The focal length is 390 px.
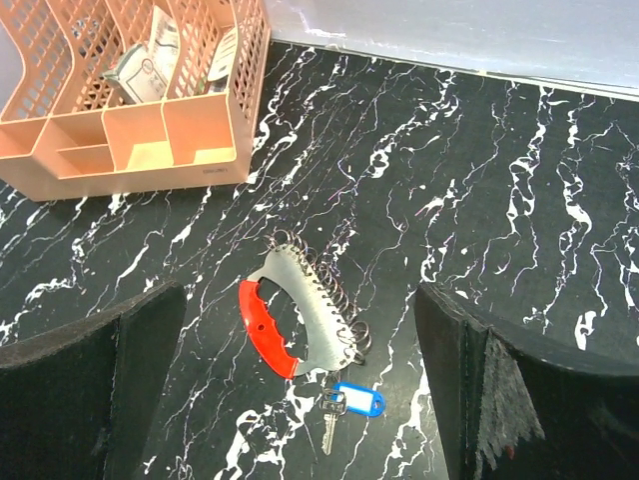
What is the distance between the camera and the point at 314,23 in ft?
1.99

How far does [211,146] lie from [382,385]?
0.37 m

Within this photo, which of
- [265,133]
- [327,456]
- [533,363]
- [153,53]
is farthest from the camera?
[153,53]

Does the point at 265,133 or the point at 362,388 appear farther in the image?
the point at 265,133

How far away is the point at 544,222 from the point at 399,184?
0.508 ft

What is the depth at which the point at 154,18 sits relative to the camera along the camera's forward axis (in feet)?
1.94

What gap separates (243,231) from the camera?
1.511ft

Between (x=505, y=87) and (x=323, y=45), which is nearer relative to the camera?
(x=505, y=87)

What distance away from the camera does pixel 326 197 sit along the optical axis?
462mm

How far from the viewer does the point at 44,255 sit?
501 mm

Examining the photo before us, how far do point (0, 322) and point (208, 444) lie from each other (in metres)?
0.31

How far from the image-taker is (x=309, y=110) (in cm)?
53.9

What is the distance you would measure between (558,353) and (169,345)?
0.12 metres

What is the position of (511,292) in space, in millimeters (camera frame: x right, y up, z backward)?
(181, -46, -369)

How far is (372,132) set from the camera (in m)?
0.50

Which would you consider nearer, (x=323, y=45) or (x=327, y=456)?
(x=327, y=456)

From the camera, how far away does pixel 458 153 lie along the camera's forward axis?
0.46m

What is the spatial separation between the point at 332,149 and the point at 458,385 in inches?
16.63

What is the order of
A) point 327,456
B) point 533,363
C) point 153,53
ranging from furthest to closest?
point 153,53 → point 327,456 → point 533,363

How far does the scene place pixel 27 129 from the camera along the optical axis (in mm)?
509

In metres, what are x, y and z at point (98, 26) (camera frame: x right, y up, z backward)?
(-0.338, 0.330, -0.591)

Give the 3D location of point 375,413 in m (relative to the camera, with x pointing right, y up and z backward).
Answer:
(0.048, -0.147, -0.339)

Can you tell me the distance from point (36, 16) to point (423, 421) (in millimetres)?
741
